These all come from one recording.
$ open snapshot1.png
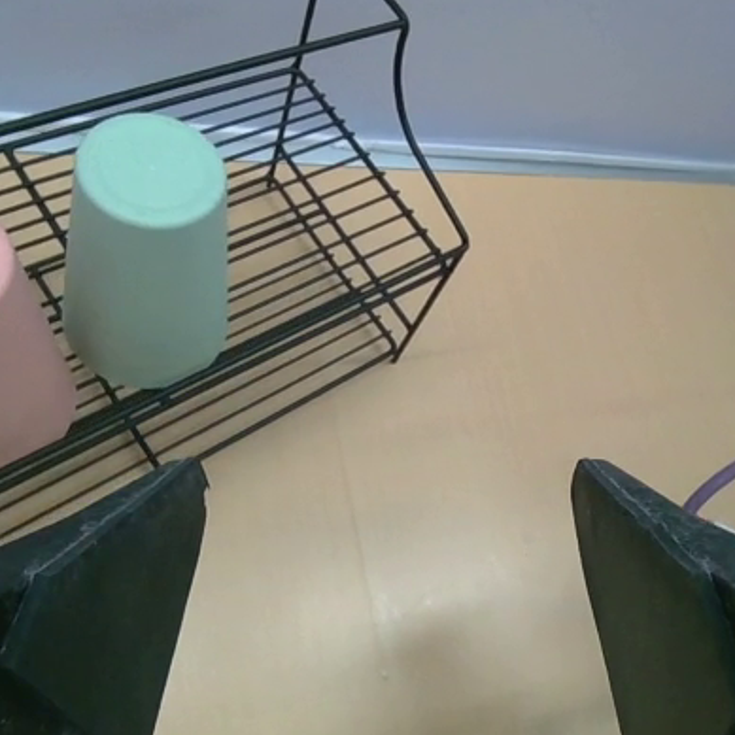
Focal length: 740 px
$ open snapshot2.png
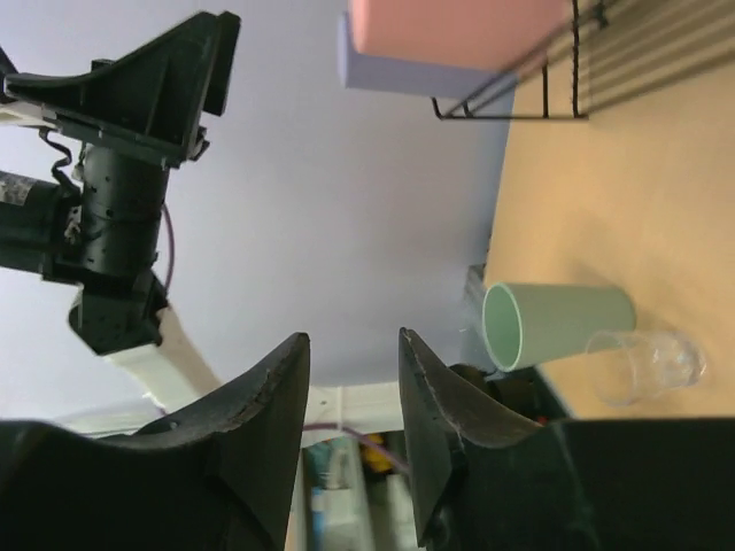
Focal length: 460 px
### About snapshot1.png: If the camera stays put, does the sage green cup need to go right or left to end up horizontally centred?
right

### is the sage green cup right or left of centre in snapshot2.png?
right

